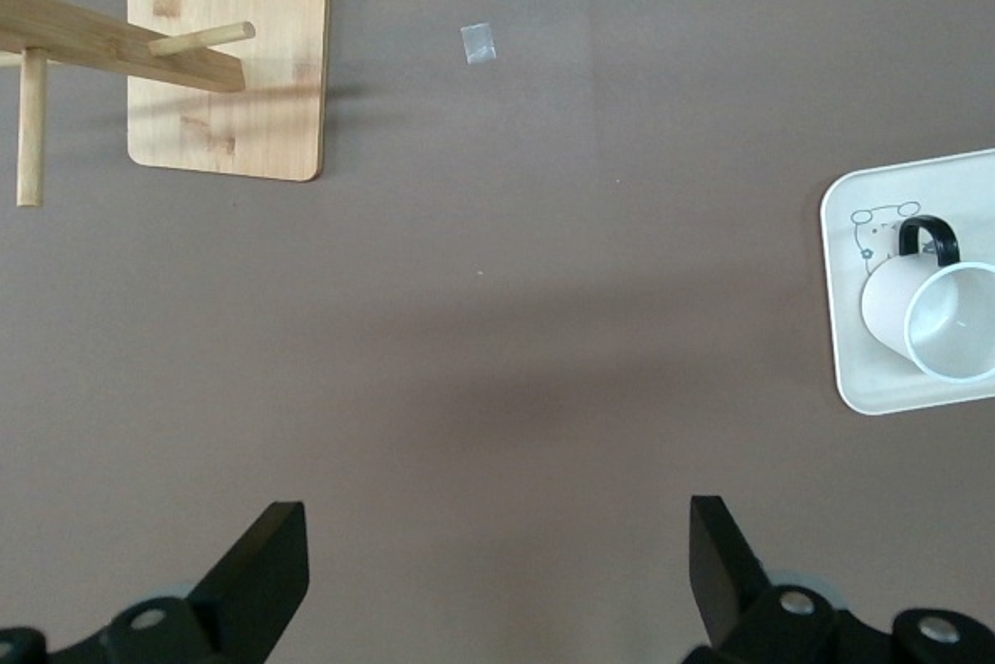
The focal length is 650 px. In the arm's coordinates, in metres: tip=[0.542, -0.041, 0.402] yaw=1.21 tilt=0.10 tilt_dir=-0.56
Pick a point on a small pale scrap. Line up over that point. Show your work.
Small pale scrap: pixel (479, 49)
Going straight down, the gripper lands at: (540, 254)
Error right in the picture ≈ -0.047 m
Error up in the picture ≈ 0.172 m
Picture right, in the arm's axes = (cos(yaw), sin(yaw)) = (cos(1.21), sin(1.21)) = (0.353, 0.936)
Picture up, in the arm's axes = (-sin(yaw), cos(yaw)) = (-0.936, 0.353)
Move = error right · picture right + error up · picture up = -0.047 · (0.353, 0.936) + 0.172 · (-0.936, 0.353) = (-0.178, 0.017) m
Goal = tip + move = (0.542, -0.041) + (-0.178, 0.017) = (0.364, -0.024) m
Length of the move = √((-0.178)² + 0.017²) = 0.179 m
Lined up before the move (within 0.02 m)? 0.179 ≥ 0.02, so no
